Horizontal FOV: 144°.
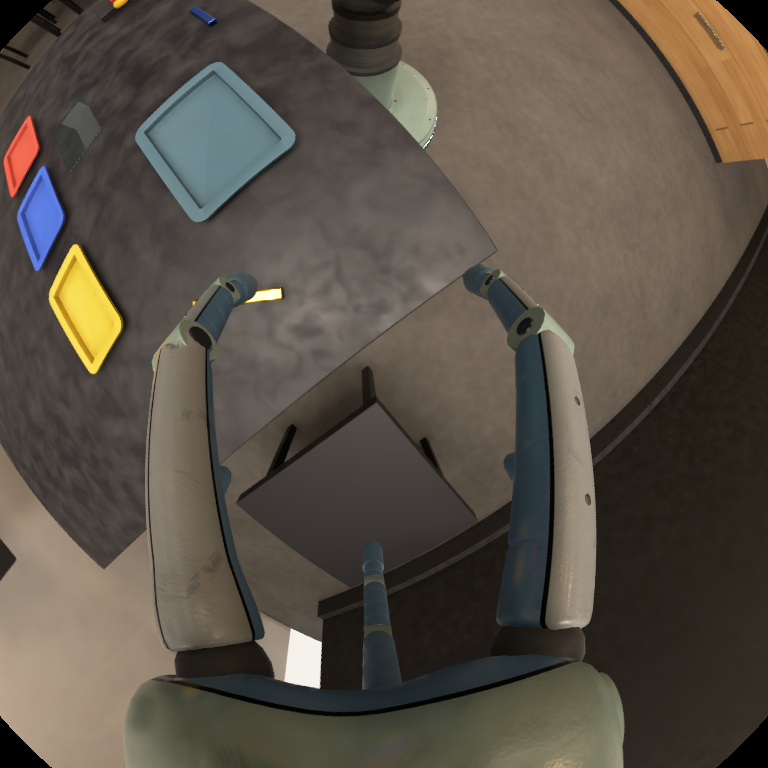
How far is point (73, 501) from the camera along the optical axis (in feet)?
1.139

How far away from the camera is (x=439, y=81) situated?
0.762m

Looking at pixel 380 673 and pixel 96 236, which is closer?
pixel 380 673

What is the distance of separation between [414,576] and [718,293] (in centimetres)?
270.4

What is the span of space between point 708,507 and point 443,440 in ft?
3.976

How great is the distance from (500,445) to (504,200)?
1.022 meters

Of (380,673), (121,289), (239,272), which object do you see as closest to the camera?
(380,673)

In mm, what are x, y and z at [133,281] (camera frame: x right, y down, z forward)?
(-288, -118, 255)

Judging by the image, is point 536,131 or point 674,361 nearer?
point 536,131

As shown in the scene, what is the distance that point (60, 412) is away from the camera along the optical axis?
0.957 ft

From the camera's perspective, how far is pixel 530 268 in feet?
3.406

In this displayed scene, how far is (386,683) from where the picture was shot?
0.072 meters

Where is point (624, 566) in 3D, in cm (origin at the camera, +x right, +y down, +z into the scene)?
(92.3, 70.1, 76.7)

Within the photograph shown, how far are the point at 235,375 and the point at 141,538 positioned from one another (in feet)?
6.066

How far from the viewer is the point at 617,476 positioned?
3.591 ft

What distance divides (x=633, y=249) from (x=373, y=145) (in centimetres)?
149.7

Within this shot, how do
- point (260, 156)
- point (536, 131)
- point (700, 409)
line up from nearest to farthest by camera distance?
point (260, 156) → point (536, 131) → point (700, 409)

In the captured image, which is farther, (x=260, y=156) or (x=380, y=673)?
(x=260, y=156)

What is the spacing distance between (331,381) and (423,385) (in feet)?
1.139

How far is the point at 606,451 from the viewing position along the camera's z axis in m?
1.220

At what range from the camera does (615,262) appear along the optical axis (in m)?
1.042

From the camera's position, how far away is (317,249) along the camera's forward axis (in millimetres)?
269

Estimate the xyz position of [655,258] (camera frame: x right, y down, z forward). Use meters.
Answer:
(1.397, -0.646, 1.038)
